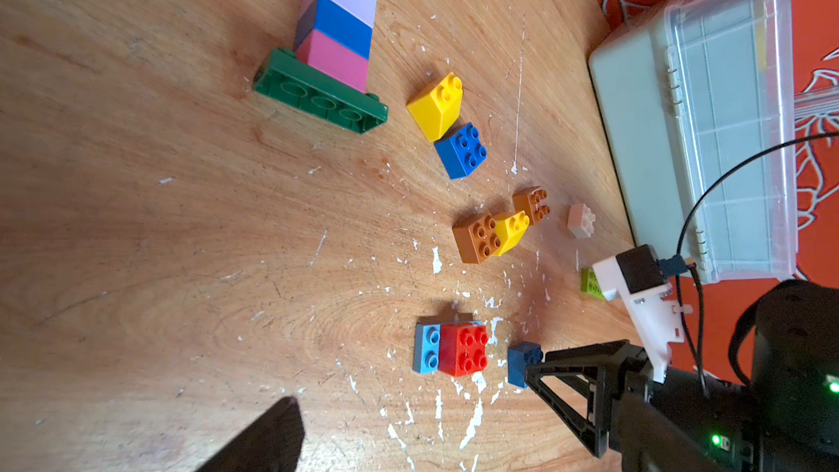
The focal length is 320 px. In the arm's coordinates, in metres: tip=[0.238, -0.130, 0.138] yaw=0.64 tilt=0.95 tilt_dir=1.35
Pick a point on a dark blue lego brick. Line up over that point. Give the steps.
Dark blue lego brick: pixel (463, 152)
Spot straight below the gripper: (297, 341)
Error right in the picture ≈ 0.113 m
Error up in the picture ≈ 0.123 m
Picture right, in the arm's axes = (cos(yaw), sin(yaw)) = (cos(0.64), sin(0.64)) = (0.802, 0.597)
Picture up, in the arm's axes = (-sin(yaw), cos(yaw)) = (-0.597, 0.802)
Move = error right × picture right + error up × picture up = 0.113 × (0.802, 0.597) + 0.123 × (-0.597, 0.802) = (0.017, 0.166) m
New position = tip + move = (0.238, -0.130) + (0.017, 0.166) = (0.255, 0.036) m
Length of the move = √(0.017² + 0.166²) = 0.167 m
Lined up to begin with (within 0.02 m)? 0.167 ≥ 0.02, so no
